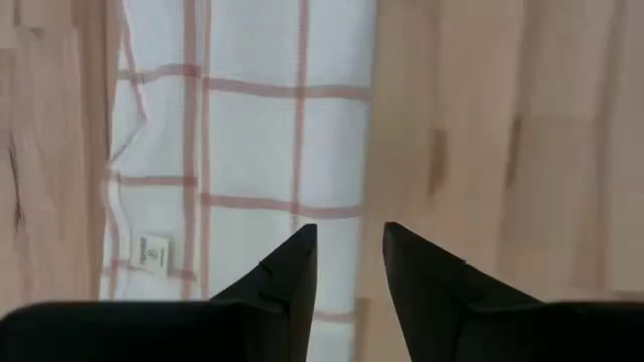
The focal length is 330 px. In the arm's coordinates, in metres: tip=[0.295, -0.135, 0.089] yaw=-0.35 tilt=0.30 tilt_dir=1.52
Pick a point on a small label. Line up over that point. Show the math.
Small label: at (151, 250)
Going straight down, the gripper lands at: (355, 204)
Error right in the image ≈ -0.137 m
Error up in the image ≈ -0.033 m
Image right, in the arm's axes = (cos(yaw), sin(yaw)) = (cos(-0.35), sin(-0.35)) = (0.939, -0.343)
Image up, in the arm's axes = (-sin(yaw), cos(yaw)) = (0.343, 0.939)
Move = error right · image right + error up · image up = -0.137 · (0.939, -0.343) + (-0.033) · (0.343, 0.939) = (-0.140, 0.016) m
New position = tip + move = (0.295, -0.135) + (-0.140, 0.016) = (0.155, -0.119) m
Length of the move = √((-0.140)² + 0.016²) = 0.141 m
Lined up to begin with (within 0.02 m)? 0.141 ≥ 0.02, so no
